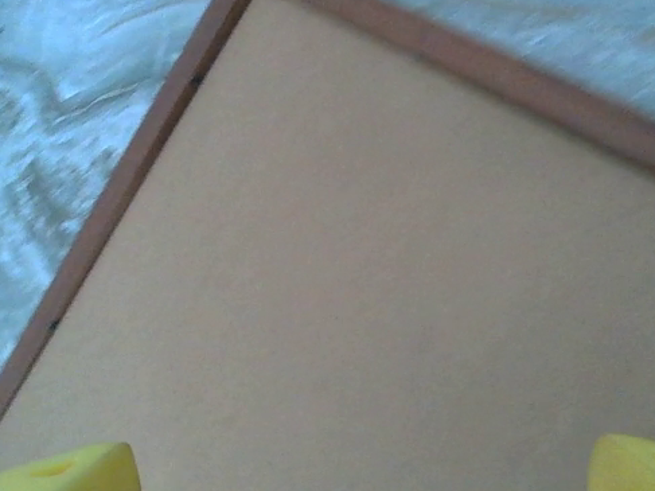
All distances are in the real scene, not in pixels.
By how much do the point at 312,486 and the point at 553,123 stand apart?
173mm

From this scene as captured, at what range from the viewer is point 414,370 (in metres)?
0.203

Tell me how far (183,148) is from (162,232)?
4.5cm

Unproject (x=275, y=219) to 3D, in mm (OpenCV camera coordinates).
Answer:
(-24, -12, 247)

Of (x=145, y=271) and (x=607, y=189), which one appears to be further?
(x=145, y=271)

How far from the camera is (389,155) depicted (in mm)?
225

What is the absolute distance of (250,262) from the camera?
249mm

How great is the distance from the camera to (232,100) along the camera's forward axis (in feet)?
0.891

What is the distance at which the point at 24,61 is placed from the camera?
363 mm

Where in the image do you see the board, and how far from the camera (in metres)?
(367, 320), 0.216 metres

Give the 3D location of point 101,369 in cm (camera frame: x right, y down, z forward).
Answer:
(-11.9, 6.6, 28.1)

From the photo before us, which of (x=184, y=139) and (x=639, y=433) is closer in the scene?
(x=639, y=433)

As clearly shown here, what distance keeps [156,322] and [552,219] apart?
0.633 feet

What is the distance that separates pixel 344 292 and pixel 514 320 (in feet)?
0.232

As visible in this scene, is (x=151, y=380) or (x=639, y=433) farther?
(x=151, y=380)

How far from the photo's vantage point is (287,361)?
230 mm

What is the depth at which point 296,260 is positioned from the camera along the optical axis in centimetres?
23.7

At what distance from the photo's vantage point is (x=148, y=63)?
0.306 meters
